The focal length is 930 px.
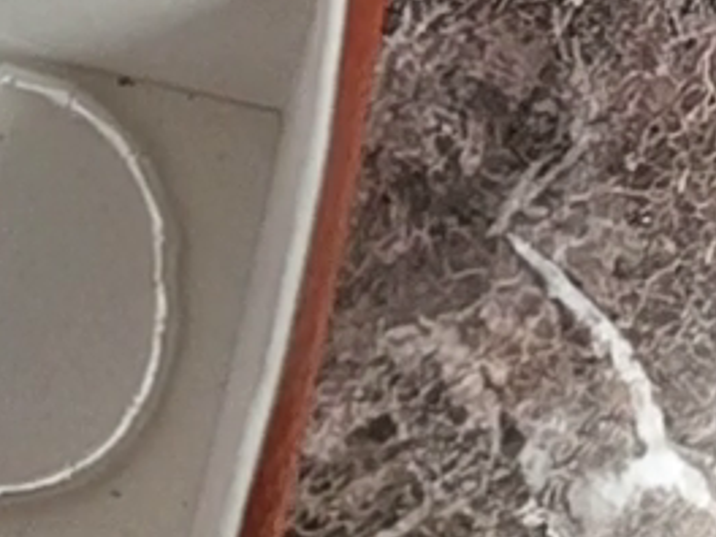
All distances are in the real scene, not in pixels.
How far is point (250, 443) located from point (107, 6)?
64 mm

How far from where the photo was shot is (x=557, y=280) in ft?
0.500

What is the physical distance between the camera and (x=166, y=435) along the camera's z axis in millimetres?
136

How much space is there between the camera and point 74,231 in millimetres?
135

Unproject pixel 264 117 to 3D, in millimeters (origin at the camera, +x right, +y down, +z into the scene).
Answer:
(-14, -23, 141)

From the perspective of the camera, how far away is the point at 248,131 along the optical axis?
0.141 metres

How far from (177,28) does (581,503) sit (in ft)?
0.322

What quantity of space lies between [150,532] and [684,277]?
97 millimetres

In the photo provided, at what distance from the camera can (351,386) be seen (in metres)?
0.145

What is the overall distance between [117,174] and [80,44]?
0.021 metres

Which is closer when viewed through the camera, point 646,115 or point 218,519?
point 218,519

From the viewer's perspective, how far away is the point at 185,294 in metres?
0.138

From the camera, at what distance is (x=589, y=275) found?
0.154 meters

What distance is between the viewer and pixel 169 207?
5.43 inches

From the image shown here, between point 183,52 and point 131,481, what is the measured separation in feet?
0.208

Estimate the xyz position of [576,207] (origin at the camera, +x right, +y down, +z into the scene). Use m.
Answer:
(0.037, -0.010, 0.154)

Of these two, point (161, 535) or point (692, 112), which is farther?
point (692, 112)

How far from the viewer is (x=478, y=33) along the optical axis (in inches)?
6.10

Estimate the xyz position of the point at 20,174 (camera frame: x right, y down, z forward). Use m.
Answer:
(-0.051, -0.014, 0.134)

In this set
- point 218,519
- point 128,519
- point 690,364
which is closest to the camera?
point 218,519

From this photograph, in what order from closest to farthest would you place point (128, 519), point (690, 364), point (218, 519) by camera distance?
point (218, 519)
point (128, 519)
point (690, 364)

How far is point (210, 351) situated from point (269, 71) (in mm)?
42
